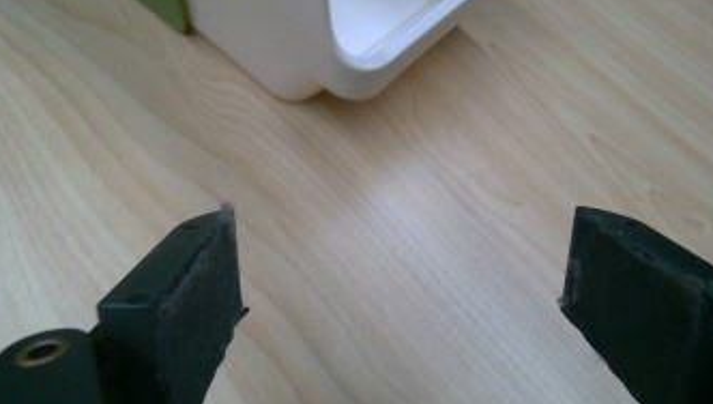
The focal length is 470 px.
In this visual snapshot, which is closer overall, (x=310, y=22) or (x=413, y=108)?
(x=310, y=22)

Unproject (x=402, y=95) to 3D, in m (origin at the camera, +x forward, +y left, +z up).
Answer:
(0.237, -0.024, 0.054)

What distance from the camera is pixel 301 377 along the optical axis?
0.170 metres

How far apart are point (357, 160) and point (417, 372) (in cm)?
9.6

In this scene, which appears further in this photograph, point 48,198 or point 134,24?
point 134,24

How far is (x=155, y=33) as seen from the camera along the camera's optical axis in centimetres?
24.1

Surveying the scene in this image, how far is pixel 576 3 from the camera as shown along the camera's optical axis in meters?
0.286

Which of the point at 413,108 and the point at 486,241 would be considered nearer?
the point at 486,241

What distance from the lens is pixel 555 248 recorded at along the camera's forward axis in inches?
8.06

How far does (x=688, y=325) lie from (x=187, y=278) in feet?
0.240

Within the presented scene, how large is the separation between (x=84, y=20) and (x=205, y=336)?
23.0cm

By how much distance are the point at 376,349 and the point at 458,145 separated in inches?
4.14

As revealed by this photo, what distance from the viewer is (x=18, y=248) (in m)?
0.183

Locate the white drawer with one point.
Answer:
[338, 9]

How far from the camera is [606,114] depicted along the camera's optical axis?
0.803 feet

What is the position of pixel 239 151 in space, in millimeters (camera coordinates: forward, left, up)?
(213, 53, 23)

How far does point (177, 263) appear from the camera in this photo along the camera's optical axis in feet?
0.242

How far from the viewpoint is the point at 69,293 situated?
0.177 meters
